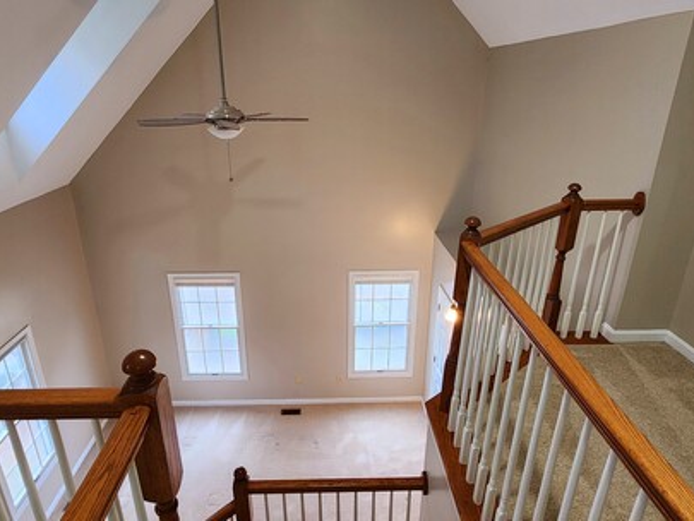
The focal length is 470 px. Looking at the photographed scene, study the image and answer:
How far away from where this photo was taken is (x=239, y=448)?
5.80 meters

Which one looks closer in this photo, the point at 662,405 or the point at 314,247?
the point at 662,405

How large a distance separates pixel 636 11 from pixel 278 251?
4.17 meters

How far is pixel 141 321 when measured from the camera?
607 cm

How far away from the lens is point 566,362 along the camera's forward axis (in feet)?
4.42

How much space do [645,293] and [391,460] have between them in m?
3.63

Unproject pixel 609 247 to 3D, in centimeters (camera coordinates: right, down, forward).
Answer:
(170, -8, 315)

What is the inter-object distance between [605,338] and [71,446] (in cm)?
541

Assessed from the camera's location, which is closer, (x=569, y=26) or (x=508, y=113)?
(x=569, y=26)

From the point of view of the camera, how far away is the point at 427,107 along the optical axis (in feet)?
17.5

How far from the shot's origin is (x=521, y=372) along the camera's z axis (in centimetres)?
279

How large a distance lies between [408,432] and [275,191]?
3493 mm

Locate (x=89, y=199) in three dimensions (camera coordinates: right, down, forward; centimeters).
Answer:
(-301, -71, 543)

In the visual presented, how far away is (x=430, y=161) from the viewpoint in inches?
218

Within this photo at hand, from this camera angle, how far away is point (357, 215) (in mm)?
5723

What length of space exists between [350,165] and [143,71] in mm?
2335

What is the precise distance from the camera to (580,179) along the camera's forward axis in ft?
11.6

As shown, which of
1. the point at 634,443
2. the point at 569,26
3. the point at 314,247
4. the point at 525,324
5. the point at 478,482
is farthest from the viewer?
the point at 314,247

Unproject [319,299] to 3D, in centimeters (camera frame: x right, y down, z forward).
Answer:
(-37, 50, 613)

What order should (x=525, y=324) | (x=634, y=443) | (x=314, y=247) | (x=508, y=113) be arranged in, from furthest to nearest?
1. (x=314, y=247)
2. (x=508, y=113)
3. (x=525, y=324)
4. (x=634, y=443)

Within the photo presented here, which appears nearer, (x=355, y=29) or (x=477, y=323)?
(x=477, y=323)

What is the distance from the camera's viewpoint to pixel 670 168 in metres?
2.80

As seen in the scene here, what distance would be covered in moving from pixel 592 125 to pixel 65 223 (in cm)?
531
